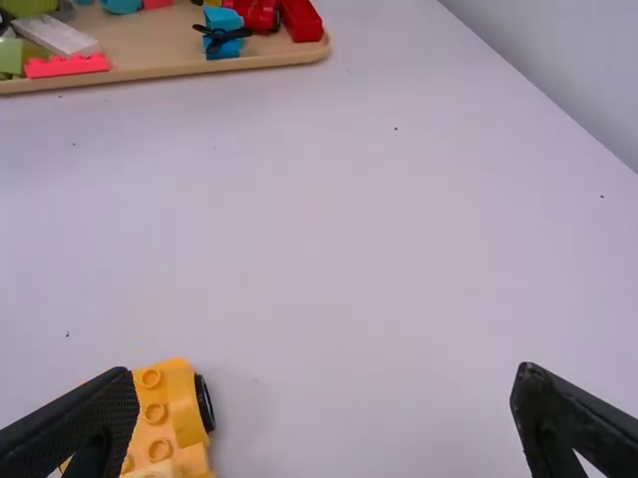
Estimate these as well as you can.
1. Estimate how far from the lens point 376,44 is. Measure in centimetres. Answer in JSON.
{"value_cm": 44.2}
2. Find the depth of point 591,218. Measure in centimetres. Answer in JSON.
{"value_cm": 29.3}
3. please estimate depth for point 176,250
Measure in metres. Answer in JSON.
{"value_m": 0.253}
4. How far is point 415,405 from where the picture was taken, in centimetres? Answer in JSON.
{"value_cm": 20.2}
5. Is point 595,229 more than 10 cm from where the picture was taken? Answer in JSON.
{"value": true}
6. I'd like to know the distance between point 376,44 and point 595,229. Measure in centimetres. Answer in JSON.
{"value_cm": 30.1}
